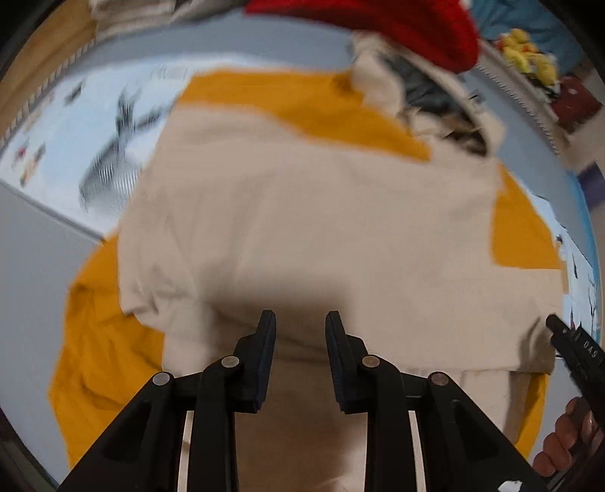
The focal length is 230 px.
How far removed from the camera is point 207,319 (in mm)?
144

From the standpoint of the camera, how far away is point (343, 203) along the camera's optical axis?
180 millimetres

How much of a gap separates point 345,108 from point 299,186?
0.096 m

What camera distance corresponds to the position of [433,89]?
222 mm

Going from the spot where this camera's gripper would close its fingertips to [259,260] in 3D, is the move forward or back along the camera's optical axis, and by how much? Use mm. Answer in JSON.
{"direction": "forward", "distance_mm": 30}

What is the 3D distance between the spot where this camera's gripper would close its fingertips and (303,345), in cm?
3.0

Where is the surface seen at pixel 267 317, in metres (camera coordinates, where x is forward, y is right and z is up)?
(0.110, -0.016, -0.029)

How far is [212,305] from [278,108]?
0.174 meters

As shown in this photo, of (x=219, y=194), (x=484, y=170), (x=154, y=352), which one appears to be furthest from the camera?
(x=484, y=170)

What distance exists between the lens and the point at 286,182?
173 millimetres

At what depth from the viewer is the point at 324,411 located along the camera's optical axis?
0.444 ft

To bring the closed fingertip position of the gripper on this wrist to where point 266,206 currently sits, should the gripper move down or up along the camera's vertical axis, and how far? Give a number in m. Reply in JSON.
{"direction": "up", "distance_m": 0.072}

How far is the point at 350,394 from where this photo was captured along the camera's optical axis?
0.068m

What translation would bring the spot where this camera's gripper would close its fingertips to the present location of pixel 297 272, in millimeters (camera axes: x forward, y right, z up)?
(32, -2, 24)

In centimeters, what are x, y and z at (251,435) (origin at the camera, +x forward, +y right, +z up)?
(12.4, -3.4, -12.4)

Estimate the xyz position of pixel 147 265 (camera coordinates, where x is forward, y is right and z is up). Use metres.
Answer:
(0.135, -0.106, -0.006)

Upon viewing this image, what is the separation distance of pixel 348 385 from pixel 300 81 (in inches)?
11.95

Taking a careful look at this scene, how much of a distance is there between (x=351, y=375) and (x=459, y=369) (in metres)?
0.157

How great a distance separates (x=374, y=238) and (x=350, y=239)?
0.83 inches

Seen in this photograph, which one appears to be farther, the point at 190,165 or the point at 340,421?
the point at 190,165

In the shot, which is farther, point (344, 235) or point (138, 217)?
point (344, 235)

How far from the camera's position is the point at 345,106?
185 mm

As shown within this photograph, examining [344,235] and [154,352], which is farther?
[344,235]

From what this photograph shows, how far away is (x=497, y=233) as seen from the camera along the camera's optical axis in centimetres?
19.1

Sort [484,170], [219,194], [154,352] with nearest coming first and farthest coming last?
[154,352] → [219,194] → [484,170]

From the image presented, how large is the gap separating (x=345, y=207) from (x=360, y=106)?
11.1 cm

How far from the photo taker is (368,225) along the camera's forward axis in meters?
0.179
